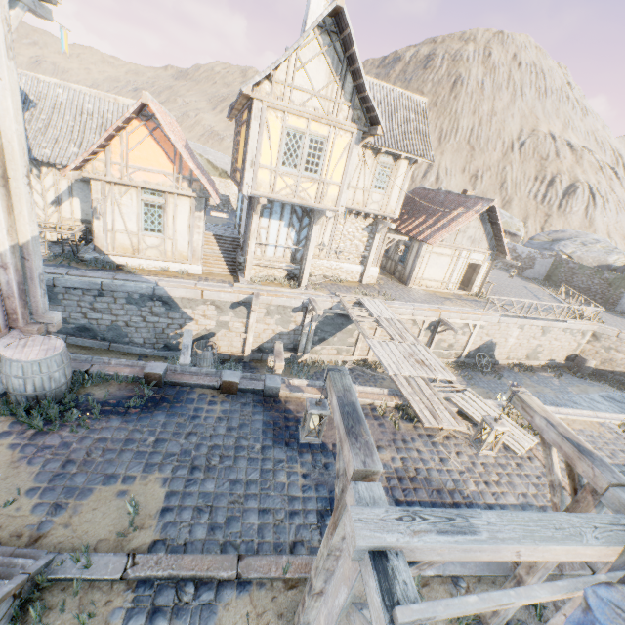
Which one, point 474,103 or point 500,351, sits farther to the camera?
point 474,103

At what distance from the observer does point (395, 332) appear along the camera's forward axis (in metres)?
12.3

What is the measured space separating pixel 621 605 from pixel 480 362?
18.9 m

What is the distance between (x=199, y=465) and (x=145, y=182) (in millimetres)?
10958

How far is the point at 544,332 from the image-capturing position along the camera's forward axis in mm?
20125

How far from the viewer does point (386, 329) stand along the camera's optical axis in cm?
1229

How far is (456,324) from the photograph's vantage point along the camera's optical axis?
57.8 feet

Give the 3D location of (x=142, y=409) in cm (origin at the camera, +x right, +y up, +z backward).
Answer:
(-355, -202, -650)

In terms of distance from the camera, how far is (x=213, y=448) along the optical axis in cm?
602

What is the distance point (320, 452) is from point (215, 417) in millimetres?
2369

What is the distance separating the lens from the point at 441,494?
20.3ft

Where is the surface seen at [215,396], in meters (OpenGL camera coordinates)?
(-2.27, -1.97, -7.30)

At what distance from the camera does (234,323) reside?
45.3 ft

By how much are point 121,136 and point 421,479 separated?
14.2 meters

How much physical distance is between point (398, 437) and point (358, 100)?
11284 millimetres

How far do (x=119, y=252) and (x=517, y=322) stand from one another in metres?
21.4

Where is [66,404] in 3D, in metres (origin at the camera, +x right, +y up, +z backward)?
(-4.88, -1.84, -6.21)

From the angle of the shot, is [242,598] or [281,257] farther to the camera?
[281,257]

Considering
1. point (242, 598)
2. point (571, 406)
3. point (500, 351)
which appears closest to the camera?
point (242, 598)

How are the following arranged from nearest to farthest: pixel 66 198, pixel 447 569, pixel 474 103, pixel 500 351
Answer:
pixel 447 569
pixel 66 198
pixel 500 351
pixel 474 103

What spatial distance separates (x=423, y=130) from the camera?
16172 millimetres

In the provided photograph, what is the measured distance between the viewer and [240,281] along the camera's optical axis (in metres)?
13.8

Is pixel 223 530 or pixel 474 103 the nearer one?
pixel 223 530
